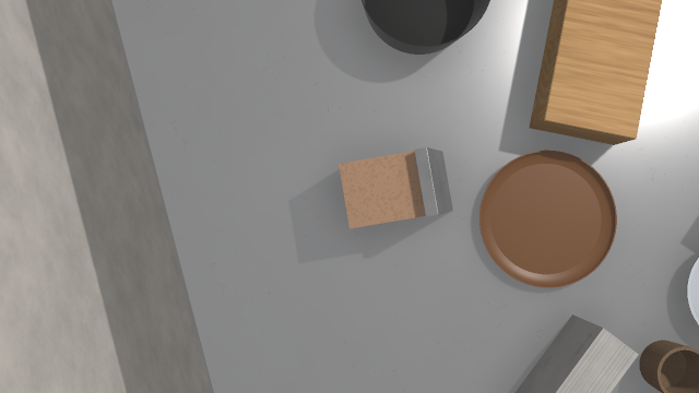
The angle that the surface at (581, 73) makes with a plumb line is 90 deg.
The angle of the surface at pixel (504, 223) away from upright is 90 deg.
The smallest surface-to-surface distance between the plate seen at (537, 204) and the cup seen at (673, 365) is 95 millimeters.
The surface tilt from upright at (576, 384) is 90 deg.
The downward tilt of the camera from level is 88 deg.
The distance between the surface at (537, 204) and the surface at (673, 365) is 210 millimeters.
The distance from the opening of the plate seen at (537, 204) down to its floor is 8 millimeters.
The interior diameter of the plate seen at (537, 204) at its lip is 135 millimeters.
